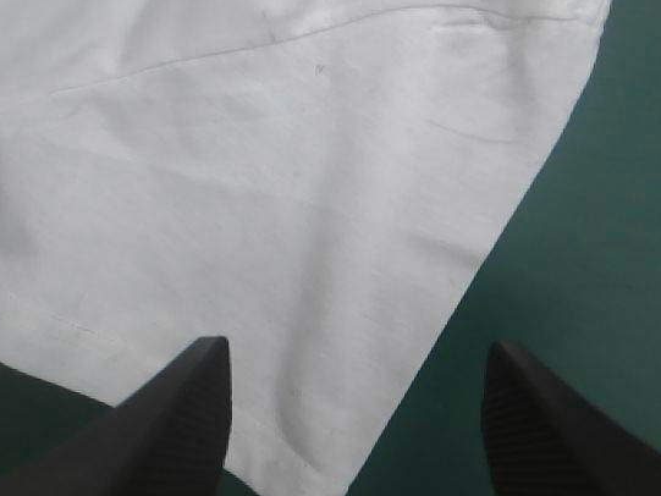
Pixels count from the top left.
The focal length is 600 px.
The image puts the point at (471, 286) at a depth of 208 mm.
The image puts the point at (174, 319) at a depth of 219 mm.
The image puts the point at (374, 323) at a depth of 209 mm.
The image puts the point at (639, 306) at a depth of 200 mm.
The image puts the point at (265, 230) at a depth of 212 mm.
